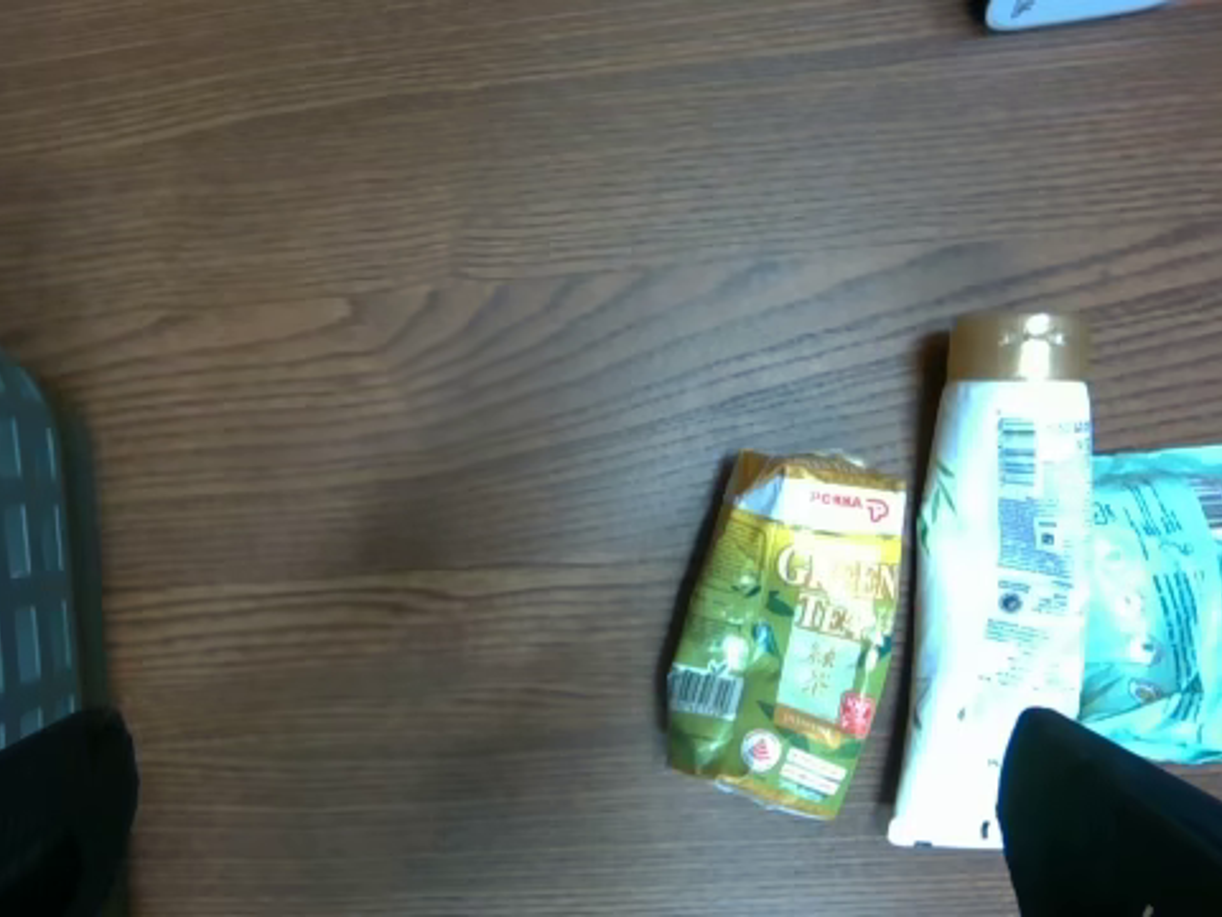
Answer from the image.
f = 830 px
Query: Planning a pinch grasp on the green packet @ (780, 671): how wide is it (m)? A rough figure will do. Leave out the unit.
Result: 0.07
